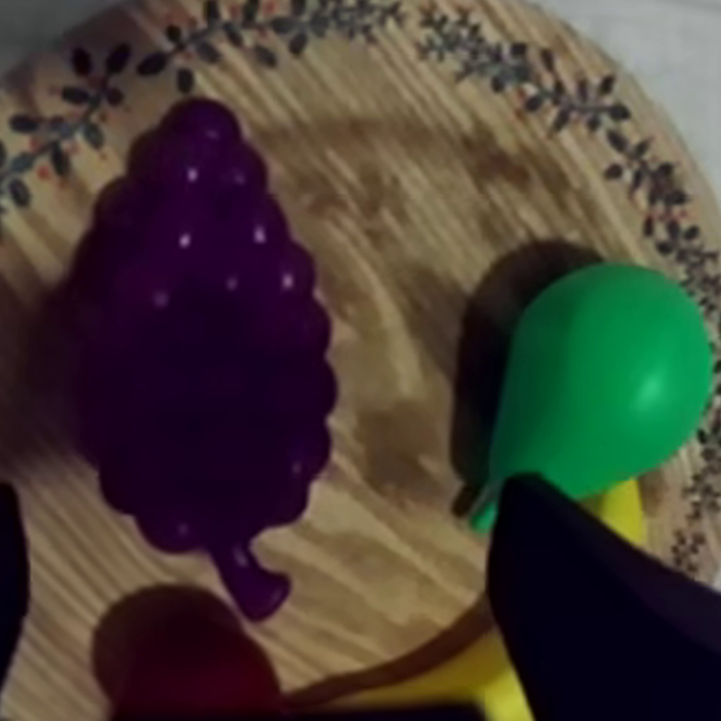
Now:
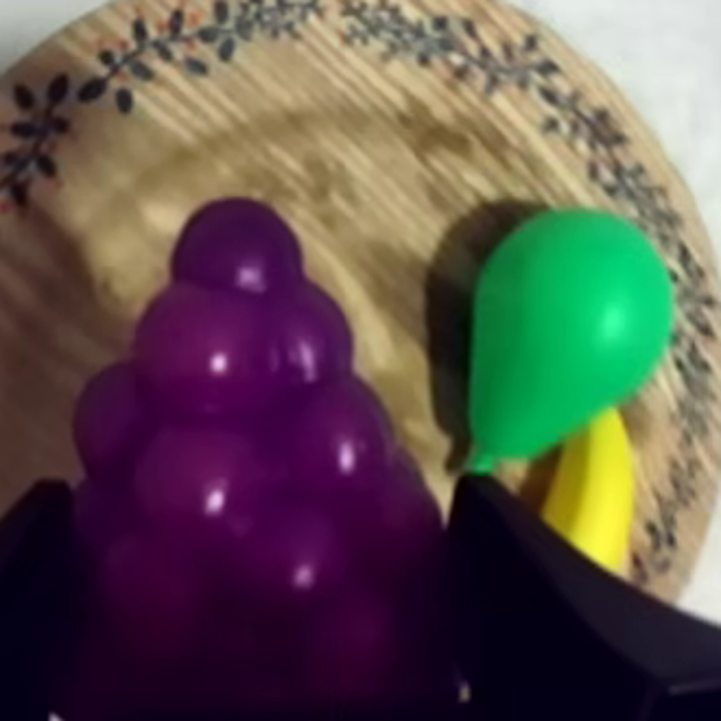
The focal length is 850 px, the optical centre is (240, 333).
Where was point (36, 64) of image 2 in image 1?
[99, 29]
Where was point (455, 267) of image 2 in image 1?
[497, 305]
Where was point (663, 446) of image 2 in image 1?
[672, 517]
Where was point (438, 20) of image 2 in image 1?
[516, 46]
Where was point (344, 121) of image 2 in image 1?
[406, 135]
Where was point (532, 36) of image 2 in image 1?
[608, 77]
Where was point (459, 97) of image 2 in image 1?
[527, 129]
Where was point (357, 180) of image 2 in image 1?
[410, 198]
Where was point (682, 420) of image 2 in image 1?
[695, 493]
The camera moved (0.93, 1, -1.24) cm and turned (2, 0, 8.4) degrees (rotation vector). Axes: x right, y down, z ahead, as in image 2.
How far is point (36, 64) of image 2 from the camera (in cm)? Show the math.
Match in image 1: (99, 29)
Lens distortion: too large to triangulate
Estimated depth ≈ 24.0 cm
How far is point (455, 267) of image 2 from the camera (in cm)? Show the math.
Match in image 1: (497, 305)
Lens distortion: too large to triangulate
Estimated depth ≈ 28.5 cm
